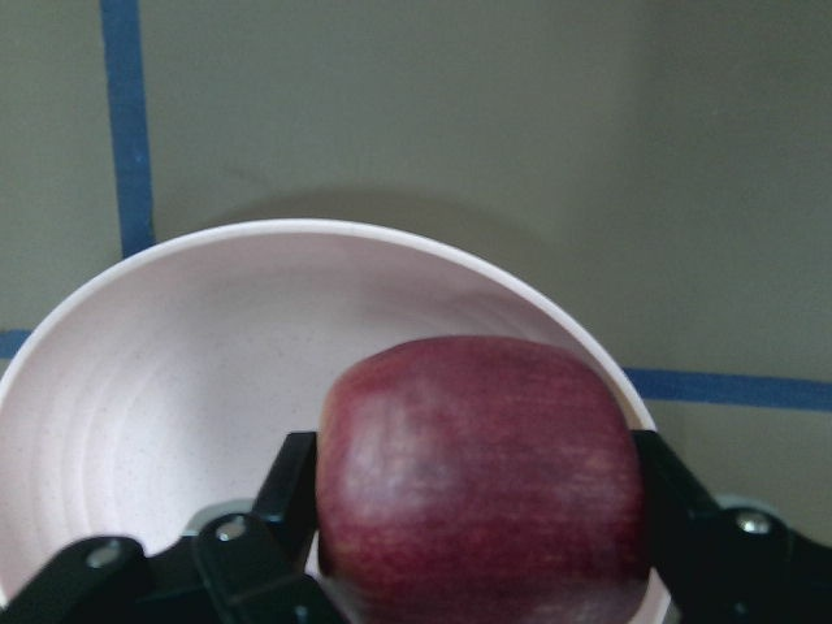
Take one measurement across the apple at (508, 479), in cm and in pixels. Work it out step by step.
Physical span ≈ 6.7 cm
Edges: (316, 479), (640, 479)
Apparent span = 640 - 316 = 324 px
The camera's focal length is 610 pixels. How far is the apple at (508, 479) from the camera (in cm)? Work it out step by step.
Distance from the camera = focal length × physical span / apparent span = 610 × 6.7 / 324 = 12.6 cm
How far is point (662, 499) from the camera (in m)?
0.123
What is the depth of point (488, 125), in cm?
16.2
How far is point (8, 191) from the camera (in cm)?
17.1
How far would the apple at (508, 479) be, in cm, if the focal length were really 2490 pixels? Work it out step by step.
Distance from the camera = focal length × physical span / apparent span = 2490 × 6.7 / 324 = 51.5 cm
